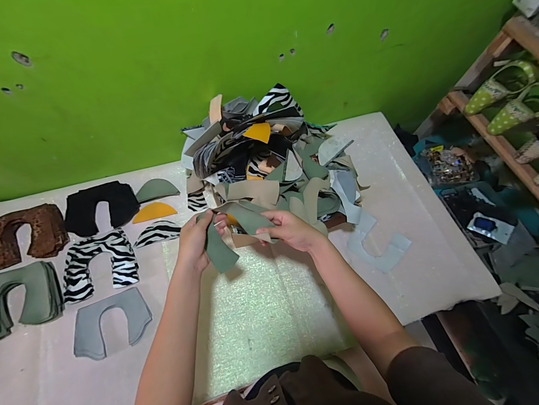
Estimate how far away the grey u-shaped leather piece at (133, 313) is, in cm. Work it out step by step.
Edge pixels: (73, 343), (151, 312)
Actual size ~ 18.5 cm
Apparent size = sqrt((151 - 73)**2 + (343 - 312)**2) = 84 px
Focal length ~ 240 px
Distance from the camera = focal length * actual size / apparent size = 240 * 18.5 / 84 = 52.9 cm
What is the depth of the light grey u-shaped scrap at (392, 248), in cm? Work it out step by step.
Edge pixels: (355, 225), (403, 256)
Actual size ~ 15.2 cm
Apparent size = sqrt((403 - 355)**2 + (256 - 225)**2) = 57 px
Distance from the camera = focal length * actual size / apparent size = 240 * 15.2 / 57 = 64.0 cm
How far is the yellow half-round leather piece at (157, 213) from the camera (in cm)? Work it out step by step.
Edge pixels: (131, 222), (176, 211)
Actual size ~ 12.6 cm
Apparent size = sqrt((176 - 131)**2 + (222 - 211)**2) = 46 px
Distance from the camera = focal length * actual size / apparent size = 240 * 12.6 / 46 = 65.7 cm
